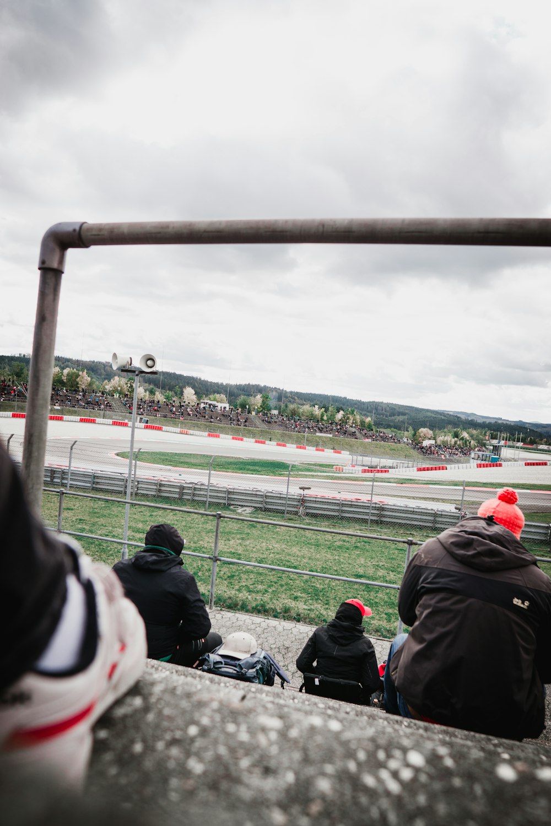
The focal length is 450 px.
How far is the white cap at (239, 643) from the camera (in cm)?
356.6
